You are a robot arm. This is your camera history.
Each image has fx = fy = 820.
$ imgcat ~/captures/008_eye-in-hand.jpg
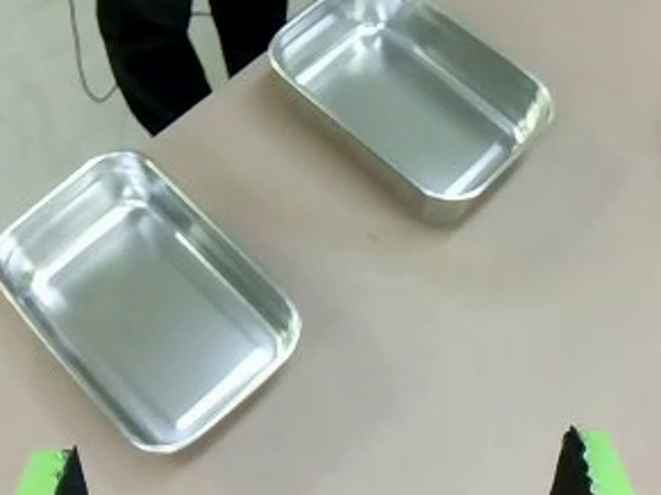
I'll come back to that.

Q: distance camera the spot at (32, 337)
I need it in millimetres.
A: 529 millimeters
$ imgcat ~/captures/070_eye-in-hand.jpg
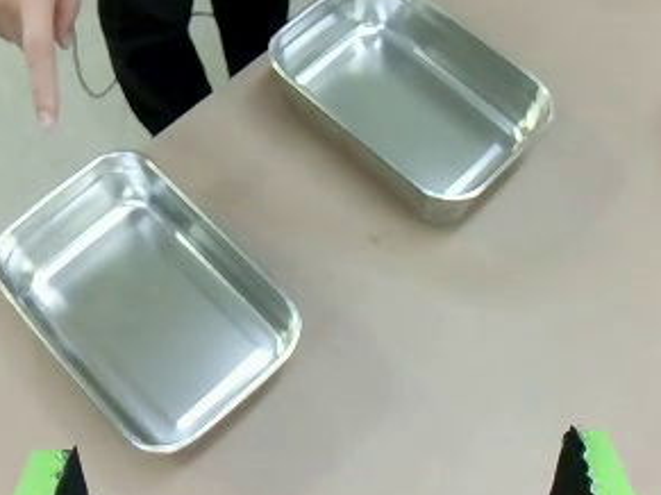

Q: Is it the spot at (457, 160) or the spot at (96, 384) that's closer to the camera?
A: the spot at (96, 384)
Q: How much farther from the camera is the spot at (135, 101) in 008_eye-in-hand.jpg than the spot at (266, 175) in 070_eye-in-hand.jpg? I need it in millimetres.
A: 795 millimeters
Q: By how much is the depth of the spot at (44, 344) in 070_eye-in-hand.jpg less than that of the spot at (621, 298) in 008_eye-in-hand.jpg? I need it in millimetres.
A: 80 millimeters
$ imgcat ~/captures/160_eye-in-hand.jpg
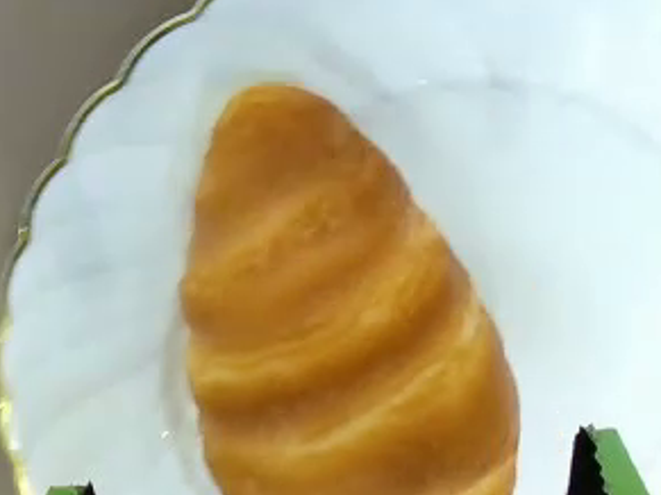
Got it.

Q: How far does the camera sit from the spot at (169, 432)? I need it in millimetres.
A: 190 millimeters
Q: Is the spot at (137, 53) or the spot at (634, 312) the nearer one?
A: the spot at (137, 53)
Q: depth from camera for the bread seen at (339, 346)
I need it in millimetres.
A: 150 millimeters
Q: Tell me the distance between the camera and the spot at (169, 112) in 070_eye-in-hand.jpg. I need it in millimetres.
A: 1399 millimeters
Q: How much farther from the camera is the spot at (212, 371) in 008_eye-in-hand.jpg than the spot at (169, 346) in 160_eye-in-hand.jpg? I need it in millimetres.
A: 346 millimeters
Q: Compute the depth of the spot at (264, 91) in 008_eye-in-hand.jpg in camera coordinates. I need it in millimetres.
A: 615 millimeters
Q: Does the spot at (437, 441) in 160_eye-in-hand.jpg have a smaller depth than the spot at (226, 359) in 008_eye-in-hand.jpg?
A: yep
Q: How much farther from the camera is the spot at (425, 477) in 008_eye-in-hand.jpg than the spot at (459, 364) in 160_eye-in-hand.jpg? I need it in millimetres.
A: 344 millimeters
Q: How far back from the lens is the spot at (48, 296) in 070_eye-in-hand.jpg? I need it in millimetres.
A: 539 millimeters
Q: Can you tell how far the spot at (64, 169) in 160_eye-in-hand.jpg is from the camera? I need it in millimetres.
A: 160 millimeters
